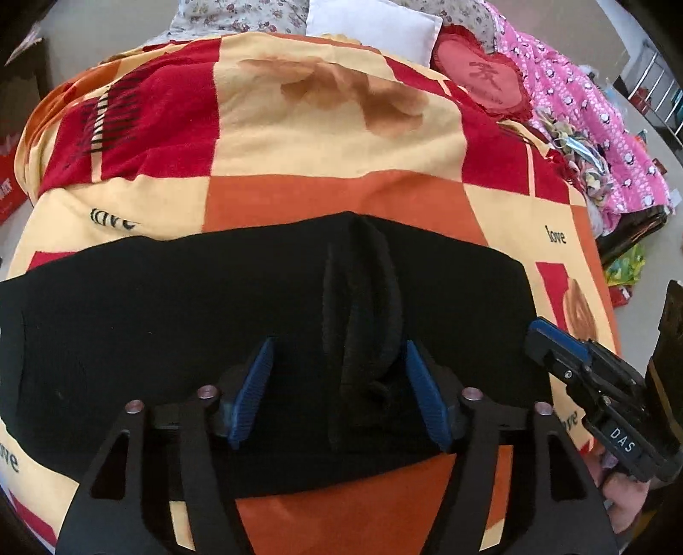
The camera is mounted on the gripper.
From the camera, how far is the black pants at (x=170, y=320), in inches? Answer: 5
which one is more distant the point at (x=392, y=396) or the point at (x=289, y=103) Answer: point at (x=289, y=103)
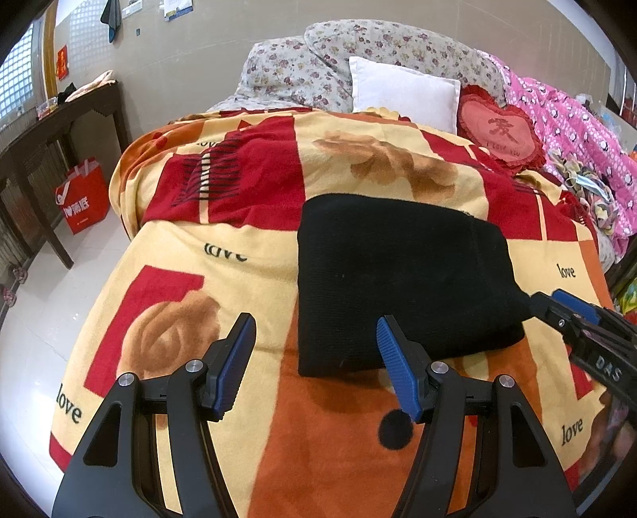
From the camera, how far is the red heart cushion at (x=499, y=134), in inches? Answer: 24
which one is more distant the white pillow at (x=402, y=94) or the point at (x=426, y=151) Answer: white pillow at (x=402, y=94)
